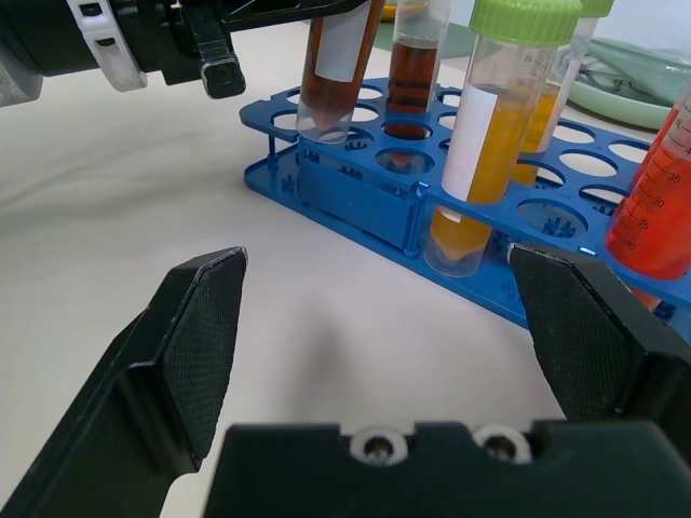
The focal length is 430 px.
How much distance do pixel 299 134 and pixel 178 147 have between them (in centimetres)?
11.4

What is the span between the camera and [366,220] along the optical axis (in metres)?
0.215

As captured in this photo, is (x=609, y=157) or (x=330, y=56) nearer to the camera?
(x=330, y=56)

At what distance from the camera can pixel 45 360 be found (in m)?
0.154

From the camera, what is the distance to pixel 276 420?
0.144 metres

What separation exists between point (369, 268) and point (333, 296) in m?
0.028

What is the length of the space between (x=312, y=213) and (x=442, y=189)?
77 millimetres

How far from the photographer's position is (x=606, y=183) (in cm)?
20.3

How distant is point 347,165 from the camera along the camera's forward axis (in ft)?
0.691

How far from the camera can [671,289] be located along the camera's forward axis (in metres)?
0.148

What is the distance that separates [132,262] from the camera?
198mm

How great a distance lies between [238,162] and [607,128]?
32.9 centimetres

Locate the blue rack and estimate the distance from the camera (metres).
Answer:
(356, 194), 0.211 metres

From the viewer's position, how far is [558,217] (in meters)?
0.187

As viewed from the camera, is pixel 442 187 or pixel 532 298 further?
pixel 442 187

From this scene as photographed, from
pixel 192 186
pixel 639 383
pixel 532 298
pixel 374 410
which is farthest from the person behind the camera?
pixel 192 186

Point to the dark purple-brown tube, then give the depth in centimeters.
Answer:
[329, 65], 18.4 centimeters

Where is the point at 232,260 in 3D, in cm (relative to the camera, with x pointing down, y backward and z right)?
(0.1, -9.4, -2.4)

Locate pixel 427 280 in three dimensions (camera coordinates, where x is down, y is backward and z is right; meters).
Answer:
(0.011, -0.209, 0.042)
